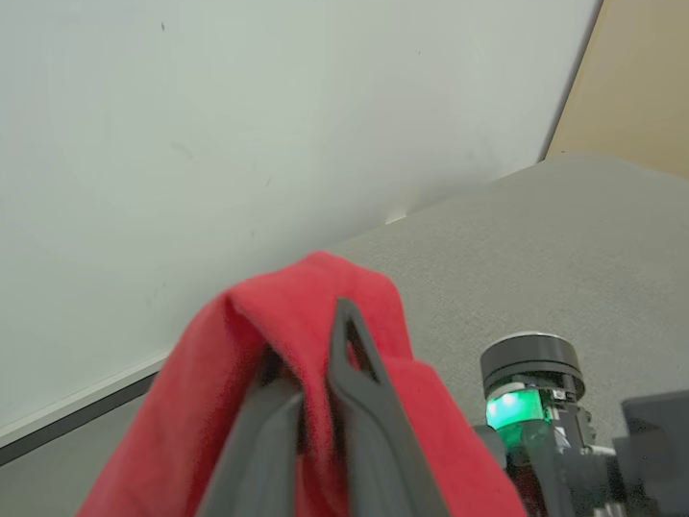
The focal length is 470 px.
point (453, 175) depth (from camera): 129.8 cm
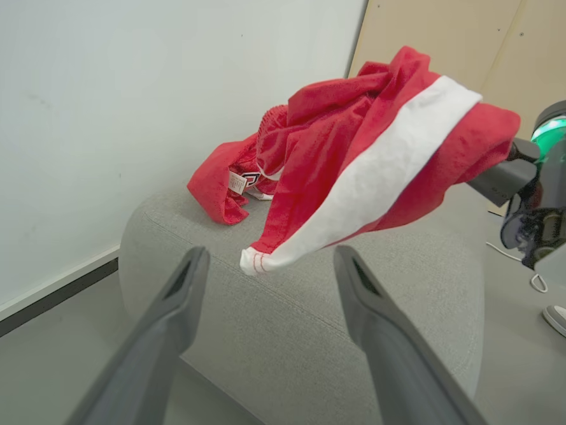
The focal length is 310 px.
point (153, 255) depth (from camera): 45.8 cm
